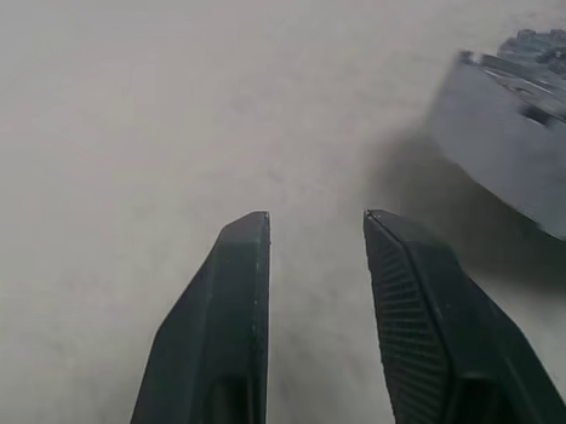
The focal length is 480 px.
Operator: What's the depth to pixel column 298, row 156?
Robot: 0.185 meters
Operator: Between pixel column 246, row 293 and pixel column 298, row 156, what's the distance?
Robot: 0.121 meters
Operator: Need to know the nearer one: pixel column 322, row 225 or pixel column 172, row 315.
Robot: Pixel column 172, row 315
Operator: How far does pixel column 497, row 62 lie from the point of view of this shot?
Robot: 0.137 meters
